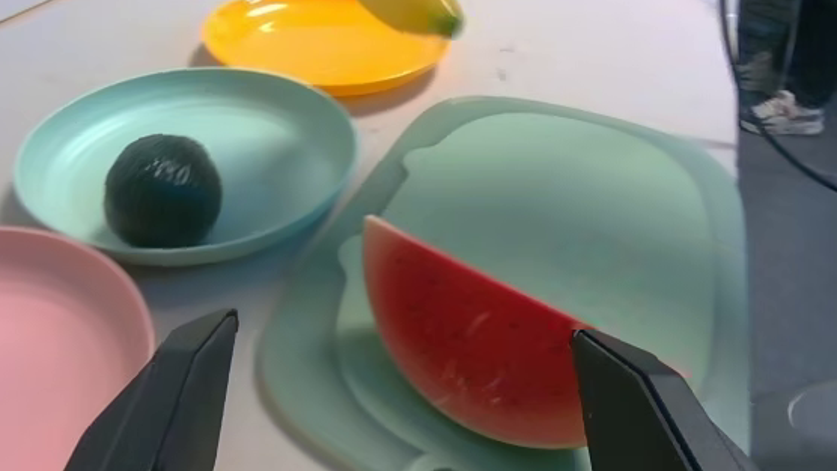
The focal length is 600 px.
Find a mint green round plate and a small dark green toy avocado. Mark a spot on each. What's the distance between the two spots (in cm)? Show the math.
Mint green round plate: at (280, 140), depth: about 38.5 cm
Small dark green toy avocado: at (163, 184), depth: about 28.3 cm
Difference across the image: about 6.6 cm
Depth difference = 38.5 - 28.3 = 10.2 cm
Straight-line distance = sqrt(difference across the image^2 + depth difference^2) = sqrt(6.6^2 + 10.2^2) = 12.1 cm
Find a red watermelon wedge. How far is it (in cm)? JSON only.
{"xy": [483, 349], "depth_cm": 21.0}
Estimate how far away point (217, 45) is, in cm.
46.0
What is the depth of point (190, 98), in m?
0.41
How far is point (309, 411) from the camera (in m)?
0.24
